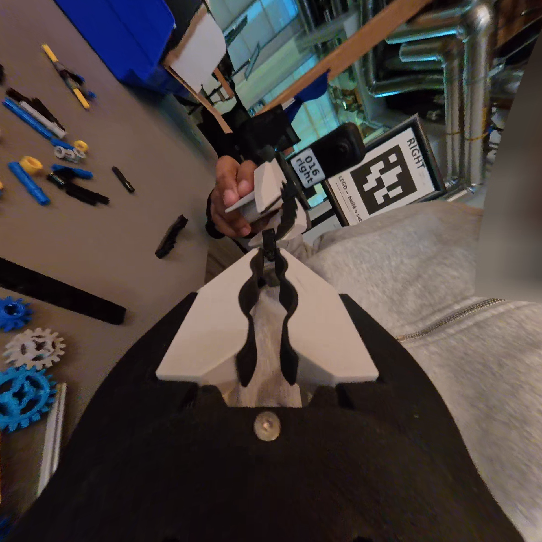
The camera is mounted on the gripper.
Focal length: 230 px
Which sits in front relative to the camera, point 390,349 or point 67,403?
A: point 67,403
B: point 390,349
B
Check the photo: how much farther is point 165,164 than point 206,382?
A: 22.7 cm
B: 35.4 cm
A
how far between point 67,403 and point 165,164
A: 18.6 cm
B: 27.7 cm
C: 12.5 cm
B
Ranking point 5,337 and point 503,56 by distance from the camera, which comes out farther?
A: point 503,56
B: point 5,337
A
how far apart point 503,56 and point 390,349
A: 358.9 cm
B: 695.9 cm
A
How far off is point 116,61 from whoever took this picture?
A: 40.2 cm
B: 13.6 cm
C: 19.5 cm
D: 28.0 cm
D
